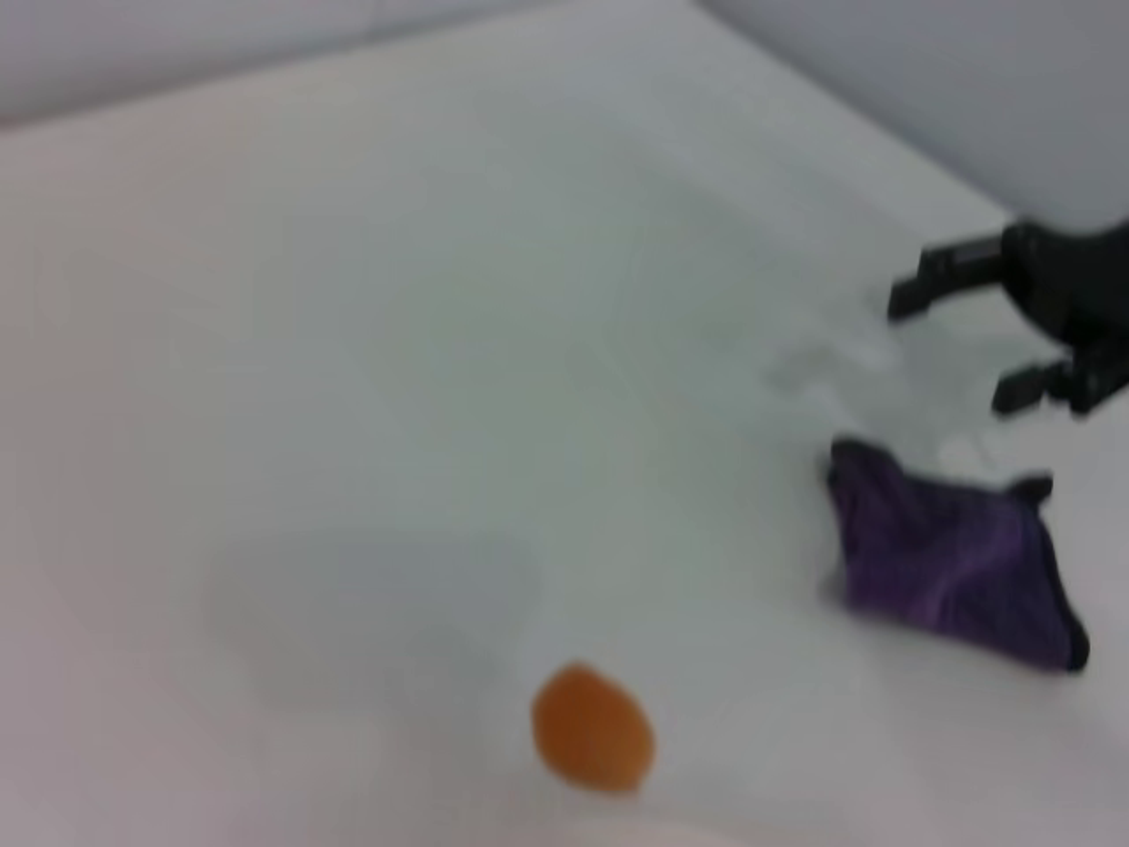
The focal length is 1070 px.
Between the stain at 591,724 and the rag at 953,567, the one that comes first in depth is the stain.
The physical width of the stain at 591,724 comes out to 41 mm.
